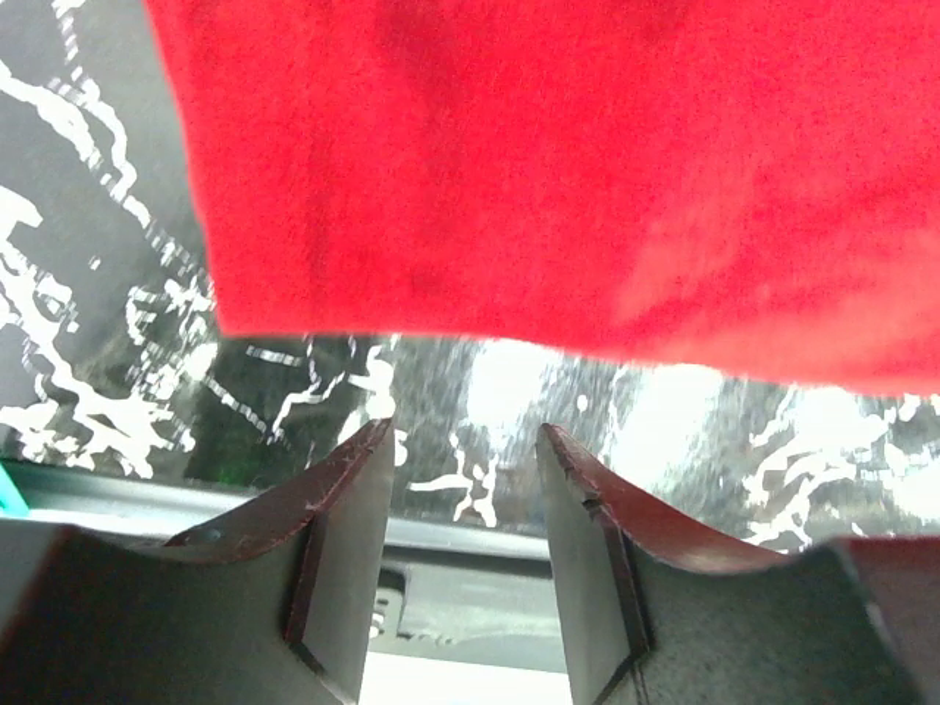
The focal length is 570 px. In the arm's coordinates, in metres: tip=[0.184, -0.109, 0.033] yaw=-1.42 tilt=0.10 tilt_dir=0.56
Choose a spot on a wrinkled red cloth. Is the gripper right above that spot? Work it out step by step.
Wrinkled red cloth: pixel (624, 179)
Going straight down, the gripper lands at: (470, 357)
Gap right in the image: about 0.033 m
Gap up in the image: about 0.062 m
Image right, in the arm's axes = (cos(yaw), sin(yaw)) = (cos(-1.42), sin(-1.42)) = (0.150, -0.989)
Image up, in the arm's axes = (-sin(yaw), cos(yaw)) = (0.989, 0.150)
Move = gap right * image right + gap up * image up = 0.033 * (0.150, -0.989) + 0.062 * (0.989, 0.150) = (0.066, -0.023) m
Target = tip + move = (0.184, -0.109) + (0.066, -0.023) = (0.250, -0.132) m
Distance to move = sqrt(0.066^2 + (-0.023)^2) = 0.070 m
Lined up (within 0.02 m)? 0.070 >= 0.02, so no
